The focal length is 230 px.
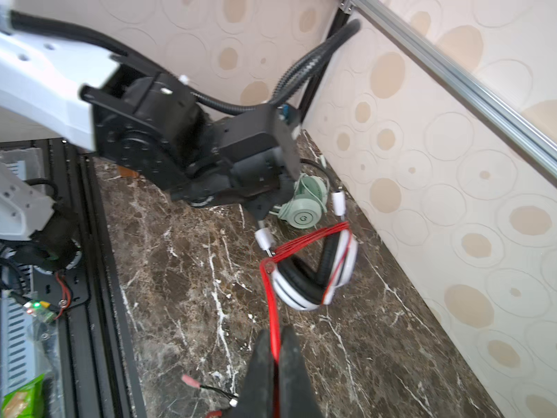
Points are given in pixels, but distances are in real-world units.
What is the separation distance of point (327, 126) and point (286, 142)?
2.290 feet

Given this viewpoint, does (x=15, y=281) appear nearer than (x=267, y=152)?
No

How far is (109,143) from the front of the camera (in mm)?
177

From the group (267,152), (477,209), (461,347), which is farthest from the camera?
(461,347)

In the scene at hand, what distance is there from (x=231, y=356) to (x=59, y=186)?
1.705 ft

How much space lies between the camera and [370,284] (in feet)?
2.166

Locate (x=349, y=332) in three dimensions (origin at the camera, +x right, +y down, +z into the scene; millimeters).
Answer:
(172, 278, 570)

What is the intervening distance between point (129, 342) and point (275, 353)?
47.7cm

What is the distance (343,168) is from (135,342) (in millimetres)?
737

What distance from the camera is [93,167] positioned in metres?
0.577

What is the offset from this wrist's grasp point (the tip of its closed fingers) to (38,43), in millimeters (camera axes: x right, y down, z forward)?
(-161, -155, 62)

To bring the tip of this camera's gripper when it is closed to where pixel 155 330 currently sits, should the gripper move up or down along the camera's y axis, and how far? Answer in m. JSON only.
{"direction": "down", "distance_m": 0.168}

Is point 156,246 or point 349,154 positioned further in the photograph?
point 349,154

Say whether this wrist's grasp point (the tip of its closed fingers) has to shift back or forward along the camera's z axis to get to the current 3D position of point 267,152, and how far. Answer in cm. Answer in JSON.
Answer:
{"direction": "forward", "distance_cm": 10.8}

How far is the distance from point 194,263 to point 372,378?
0.468 metres

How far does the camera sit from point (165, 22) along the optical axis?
0.507 metres

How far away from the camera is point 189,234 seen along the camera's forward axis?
0.566 m

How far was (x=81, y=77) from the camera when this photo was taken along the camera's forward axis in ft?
0.517

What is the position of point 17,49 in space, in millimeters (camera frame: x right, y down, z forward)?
(-170, -98, 150)

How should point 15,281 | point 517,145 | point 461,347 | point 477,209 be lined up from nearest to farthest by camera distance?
point 15,281
point 517,145
point 477,209
point 461,347

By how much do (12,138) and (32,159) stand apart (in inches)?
2.70

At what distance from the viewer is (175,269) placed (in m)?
0.517

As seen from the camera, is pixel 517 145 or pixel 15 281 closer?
pixel 15 281

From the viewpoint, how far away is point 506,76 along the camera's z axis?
1.470ft

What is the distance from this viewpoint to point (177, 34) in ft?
1.749

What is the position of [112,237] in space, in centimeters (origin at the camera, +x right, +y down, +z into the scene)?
(-36.2, 5.8, 50.9)

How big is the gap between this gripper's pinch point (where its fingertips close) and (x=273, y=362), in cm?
1.6
